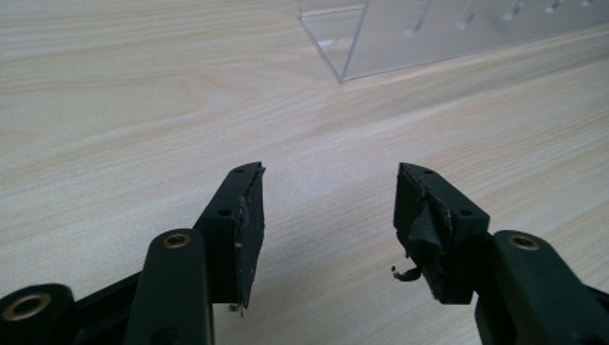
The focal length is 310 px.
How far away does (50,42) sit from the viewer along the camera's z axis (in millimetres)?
173

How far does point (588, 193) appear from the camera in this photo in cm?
17.4

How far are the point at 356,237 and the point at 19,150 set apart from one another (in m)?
0.16

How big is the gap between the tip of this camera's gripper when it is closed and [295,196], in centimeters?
3.6

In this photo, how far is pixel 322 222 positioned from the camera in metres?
0.14

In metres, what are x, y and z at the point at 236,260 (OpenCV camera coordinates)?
(-0.017, 0.022, 0.076)

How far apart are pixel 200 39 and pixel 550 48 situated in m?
0.26

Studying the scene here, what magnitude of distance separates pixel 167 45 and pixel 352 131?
121 mm

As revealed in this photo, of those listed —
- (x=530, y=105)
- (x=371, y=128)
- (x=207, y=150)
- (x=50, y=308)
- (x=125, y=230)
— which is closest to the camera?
(x=50, y=308)

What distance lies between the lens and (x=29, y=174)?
0.13 m

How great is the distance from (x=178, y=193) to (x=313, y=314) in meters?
0.08

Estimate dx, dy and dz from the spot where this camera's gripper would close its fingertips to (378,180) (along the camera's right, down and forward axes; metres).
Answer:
(0.028, -0.004, 0.044)

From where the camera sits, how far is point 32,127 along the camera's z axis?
0.14 meters

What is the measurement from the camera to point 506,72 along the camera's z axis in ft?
0.71

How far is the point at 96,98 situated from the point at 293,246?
12.6cm

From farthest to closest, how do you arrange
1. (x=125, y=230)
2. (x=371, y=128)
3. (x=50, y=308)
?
(x=371, y=128), (x=125, y=230), (x=50, y=308)

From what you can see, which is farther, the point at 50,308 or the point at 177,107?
the point at 177,107

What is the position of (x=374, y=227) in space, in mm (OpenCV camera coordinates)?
(32, 25, 144)

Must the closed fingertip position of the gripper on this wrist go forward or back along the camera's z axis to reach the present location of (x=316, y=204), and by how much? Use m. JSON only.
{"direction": "forward", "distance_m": 0.033}

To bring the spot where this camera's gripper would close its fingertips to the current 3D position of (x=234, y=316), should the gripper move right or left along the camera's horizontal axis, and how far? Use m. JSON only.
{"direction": "left", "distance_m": 0.036}

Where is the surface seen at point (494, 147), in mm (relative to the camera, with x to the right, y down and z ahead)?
(111, -15, 181)

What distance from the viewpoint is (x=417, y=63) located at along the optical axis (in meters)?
0.20

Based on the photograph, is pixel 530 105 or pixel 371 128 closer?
pixel 371 128

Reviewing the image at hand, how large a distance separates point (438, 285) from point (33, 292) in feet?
0.28

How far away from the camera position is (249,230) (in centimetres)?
8.5

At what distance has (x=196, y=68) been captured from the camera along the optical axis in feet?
0.58

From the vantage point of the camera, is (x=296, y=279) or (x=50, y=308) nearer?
(x=50, y=308)
